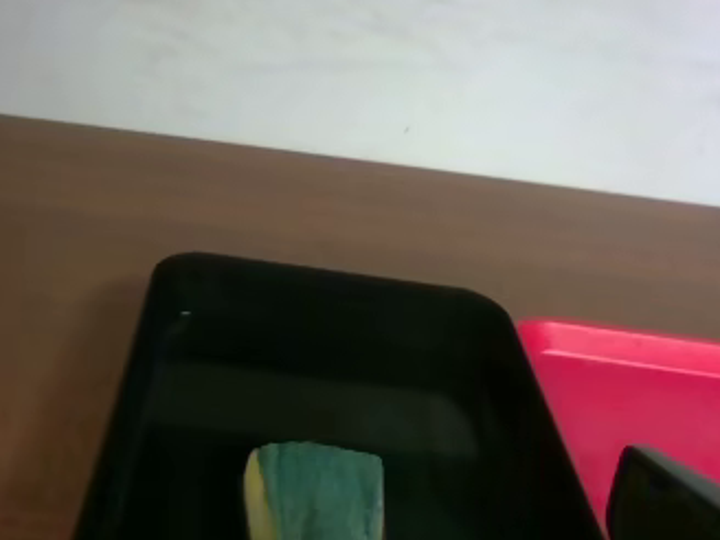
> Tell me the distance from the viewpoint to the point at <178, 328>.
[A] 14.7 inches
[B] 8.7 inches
A
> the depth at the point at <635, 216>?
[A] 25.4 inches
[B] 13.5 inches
A
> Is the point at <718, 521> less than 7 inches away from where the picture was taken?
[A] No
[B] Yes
B
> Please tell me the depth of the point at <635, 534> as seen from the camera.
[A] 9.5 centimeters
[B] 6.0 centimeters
A
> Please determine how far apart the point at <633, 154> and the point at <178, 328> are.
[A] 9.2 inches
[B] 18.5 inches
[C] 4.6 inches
B
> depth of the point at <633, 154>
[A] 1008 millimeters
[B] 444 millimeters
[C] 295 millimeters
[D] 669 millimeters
D
